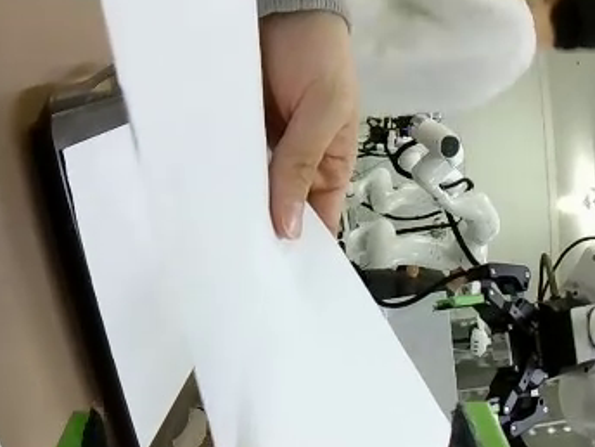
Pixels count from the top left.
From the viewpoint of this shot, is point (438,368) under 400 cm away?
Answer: Yes
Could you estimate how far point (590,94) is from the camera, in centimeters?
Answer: Looks like 425.2 cm.
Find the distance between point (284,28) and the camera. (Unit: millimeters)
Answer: Point (284,28) sits about 292 mm away.
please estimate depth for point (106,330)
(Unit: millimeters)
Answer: The camera is 523 mm from point (106,330).
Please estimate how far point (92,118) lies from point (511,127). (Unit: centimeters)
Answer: My estimate is 505.4 cm.
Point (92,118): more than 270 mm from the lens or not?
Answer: Yes
